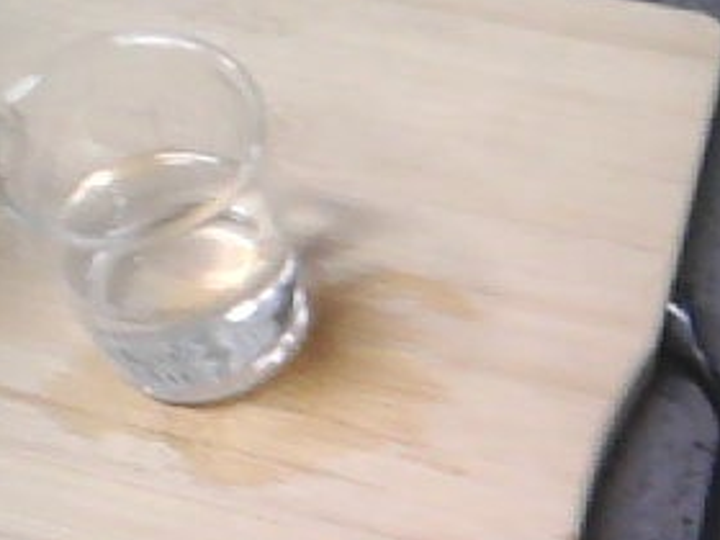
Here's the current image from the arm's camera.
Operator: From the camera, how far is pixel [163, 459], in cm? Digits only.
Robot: 25.8
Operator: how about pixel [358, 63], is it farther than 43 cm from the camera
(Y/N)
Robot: N
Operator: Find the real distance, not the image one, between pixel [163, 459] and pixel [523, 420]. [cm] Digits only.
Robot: 7.2
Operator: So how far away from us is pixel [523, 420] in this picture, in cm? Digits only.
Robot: 25.3
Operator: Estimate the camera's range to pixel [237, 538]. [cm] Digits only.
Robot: 24.5
